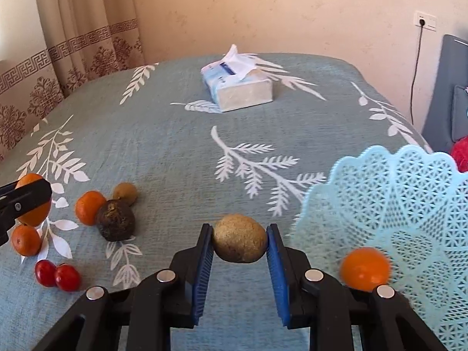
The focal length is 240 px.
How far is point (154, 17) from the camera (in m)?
0.924
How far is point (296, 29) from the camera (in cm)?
94.9
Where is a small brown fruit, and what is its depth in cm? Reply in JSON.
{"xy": [115, 216], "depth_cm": 19.8}
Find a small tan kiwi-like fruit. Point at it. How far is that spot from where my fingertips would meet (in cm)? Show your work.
Where the fingertips would meet: pixel (239, 238), depth ≈ 12.9 cm
Small tan kiwi-like fruit: pixel (239, 239), depth ≈ 10.6 cm
Forward = object depth - fingertip depth = 10.6 - 12.9 = -2.3 cm
Right of the fingertips ≈ 0.0 cm
Down from the fingertips ≈ -0.6 cm
Total distance = sqrt(forward^2 + right^2 + down^2) = sqrt((-2.3)^2 + 0.0^2 + (-0.6)^2) = 2.4 cm
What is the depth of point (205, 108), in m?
0.379
